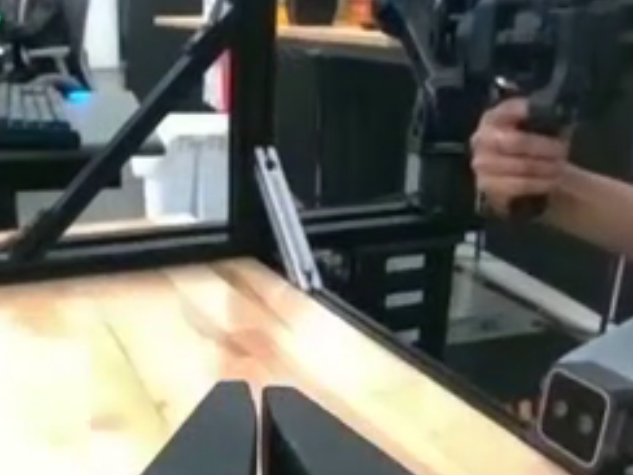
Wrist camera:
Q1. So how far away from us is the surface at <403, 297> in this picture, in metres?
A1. 1.022 m.

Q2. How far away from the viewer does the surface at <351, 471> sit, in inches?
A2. 3.1 in.

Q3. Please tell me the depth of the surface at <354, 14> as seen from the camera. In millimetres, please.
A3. 3931 mm.

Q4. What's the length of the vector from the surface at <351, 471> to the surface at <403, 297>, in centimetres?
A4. 94.9 cm.

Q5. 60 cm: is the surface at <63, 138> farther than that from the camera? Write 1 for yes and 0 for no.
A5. 1

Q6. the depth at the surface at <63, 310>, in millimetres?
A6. 710 mm.

